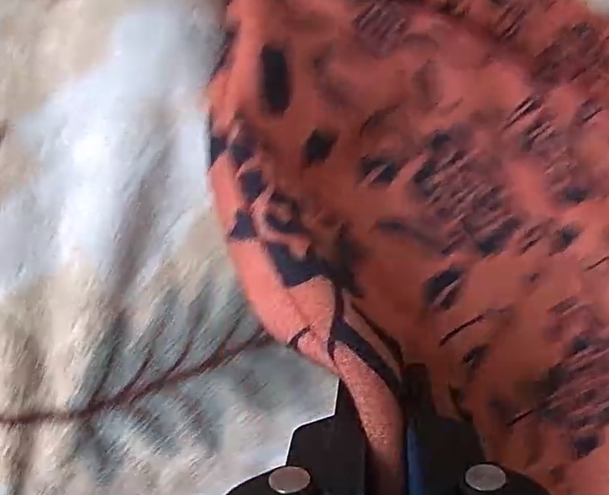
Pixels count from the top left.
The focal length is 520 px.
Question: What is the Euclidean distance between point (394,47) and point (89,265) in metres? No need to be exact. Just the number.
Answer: 0.20

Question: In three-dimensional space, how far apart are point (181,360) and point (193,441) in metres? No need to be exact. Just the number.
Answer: 0.03

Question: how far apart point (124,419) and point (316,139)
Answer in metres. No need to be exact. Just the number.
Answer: 0.13

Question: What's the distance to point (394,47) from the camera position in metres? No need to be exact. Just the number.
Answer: 0.27

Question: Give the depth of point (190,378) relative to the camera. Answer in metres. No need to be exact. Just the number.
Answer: 0.17

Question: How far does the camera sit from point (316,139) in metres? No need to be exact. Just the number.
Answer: 0.21

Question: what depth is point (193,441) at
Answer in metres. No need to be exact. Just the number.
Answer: 0.17

